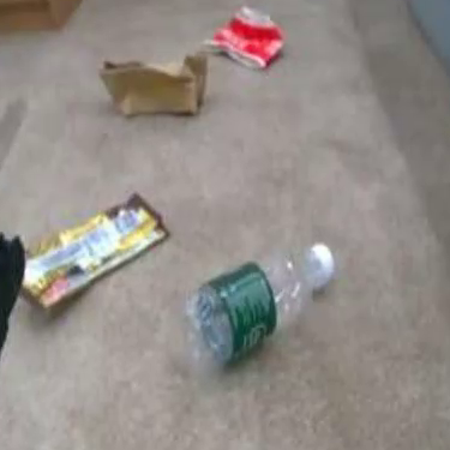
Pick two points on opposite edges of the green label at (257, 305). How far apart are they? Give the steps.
Physical span ~ 4.8 cm
Opposite edges: (228, 315), (274, 300)
Apparent span = sqrt((274 - 228)**2 + (315 - 300)**2) = 48 px
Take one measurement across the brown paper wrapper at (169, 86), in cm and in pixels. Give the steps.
Physical span ~ 16.7 cm
Opposite edges: (108, 92), (205, 83)
Apparent span = sqrt((205 - 108)**2 + (92 - 83)**2) = 97 px
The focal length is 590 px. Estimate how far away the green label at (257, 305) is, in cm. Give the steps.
Depth = focal length * physical span / apparent span = 590 * 4.8 / 48 = 59.0 cm
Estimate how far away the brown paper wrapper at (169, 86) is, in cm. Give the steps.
Depth = focal length * physical span / apparent span = 590 * 16.7 / 97 = 101.6 cm
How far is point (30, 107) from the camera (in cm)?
108.3
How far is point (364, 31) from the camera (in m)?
1.190
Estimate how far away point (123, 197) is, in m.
0.824
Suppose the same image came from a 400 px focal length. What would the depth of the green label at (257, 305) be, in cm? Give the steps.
Depth = focal length * physical span / apparent span = 400 * 4.8 / 48 = 40.0 cm
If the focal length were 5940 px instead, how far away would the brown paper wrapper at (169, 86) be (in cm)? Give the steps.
Depth = focal length * physical span / apparent span = 5940 * 16.7 / 97 = 1022.7 cm
